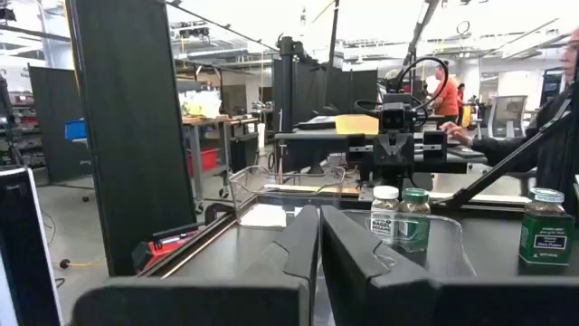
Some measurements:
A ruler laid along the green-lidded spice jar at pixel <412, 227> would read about 4.3 inches.
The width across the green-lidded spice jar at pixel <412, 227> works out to 1.7 inches.
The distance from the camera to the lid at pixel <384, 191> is 20.9 inches.
